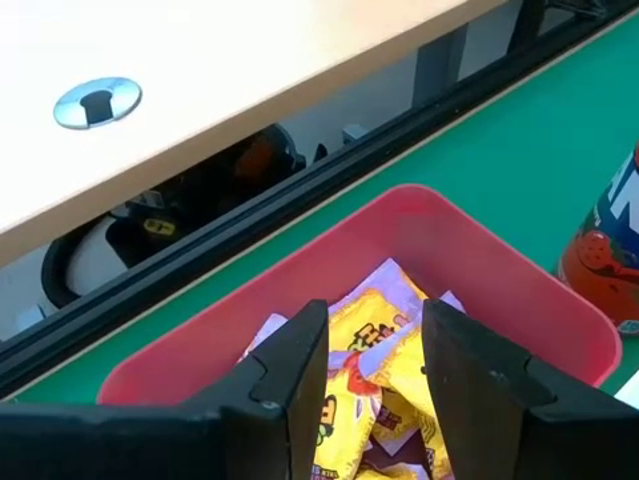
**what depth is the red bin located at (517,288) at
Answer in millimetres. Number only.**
203

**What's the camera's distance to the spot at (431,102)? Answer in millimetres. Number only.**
356

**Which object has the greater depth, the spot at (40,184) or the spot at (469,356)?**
spot at (40,184)

